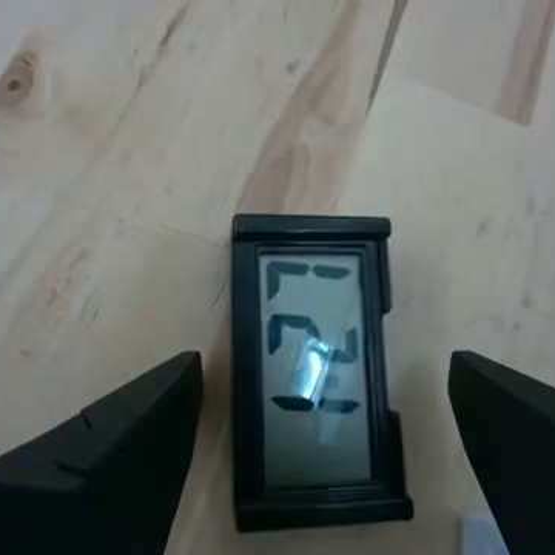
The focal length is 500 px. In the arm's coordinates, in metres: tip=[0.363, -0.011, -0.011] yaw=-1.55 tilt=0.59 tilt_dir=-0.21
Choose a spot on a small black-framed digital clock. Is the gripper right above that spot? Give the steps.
Small black-framed digital clock: pixel (318, 433)
Going straight down, the gripper lands at: (329, 369)
Offset right in the picture ≈ -0.003 m
Offset up in the picture ≈ -0.013 m
Picture right, in the arm's axes = (cos(yaw), sin(yaw)) = (cos(-1.55), sin(-1.55)) = (0.021, -1.000)
Picture up, in the arm's axes = (-sin(yaw), cos(yaw)) = (1.000, 0.021)
Move = offset right · picture right + offset up · picture up = -0.003 · (0.021, -1.000) + (-0.013) · (1.000, 0.021) = (-0.013, 0.003) m
New position = tip + move = (0.363, -0.011) + (-0.013, 0.003) = (0.350, -0.008) m
Length of the move = √((-0.013)² + 0.003²) = 0.013 m
Lined up (within 0.02 m)? 0.013 < 0.02, so yes
